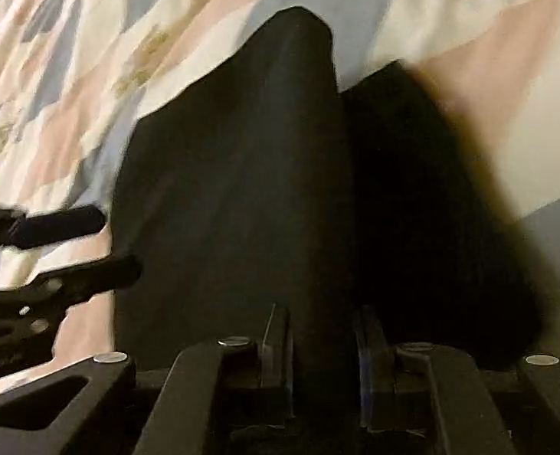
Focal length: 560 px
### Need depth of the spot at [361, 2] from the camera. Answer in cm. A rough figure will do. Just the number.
34

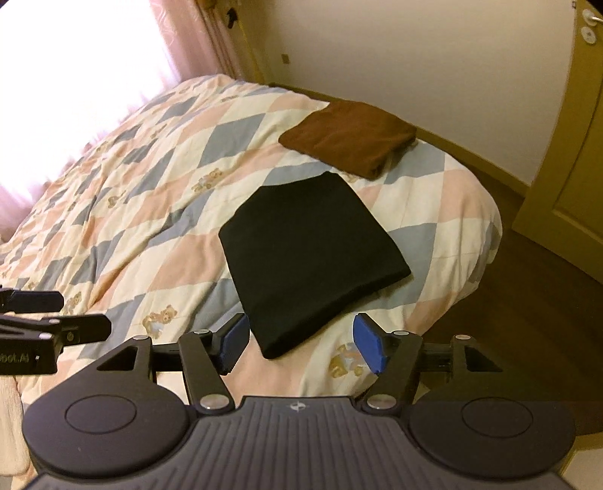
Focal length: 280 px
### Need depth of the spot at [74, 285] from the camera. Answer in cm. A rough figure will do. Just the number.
54

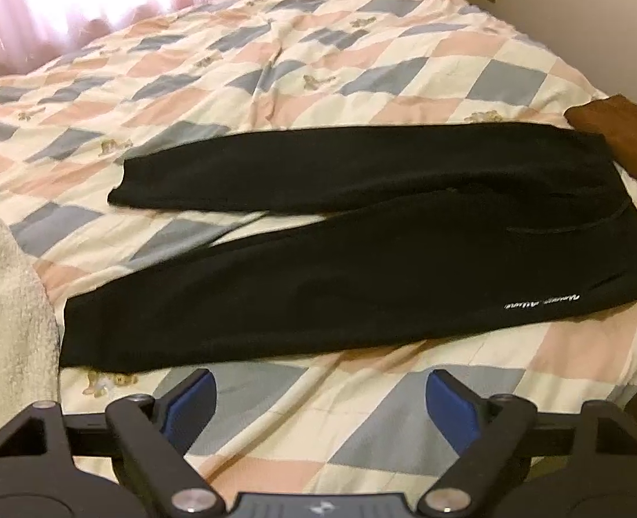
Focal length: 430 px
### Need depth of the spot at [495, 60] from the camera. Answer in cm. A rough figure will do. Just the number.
82

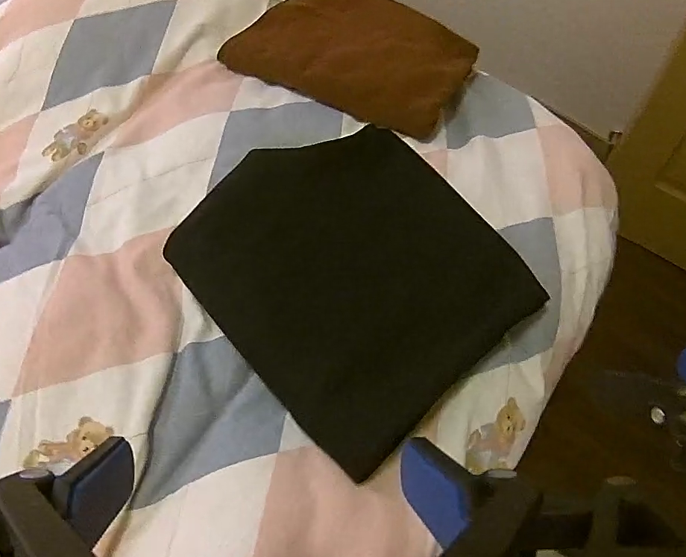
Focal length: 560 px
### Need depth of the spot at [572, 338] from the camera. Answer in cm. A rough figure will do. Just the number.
50

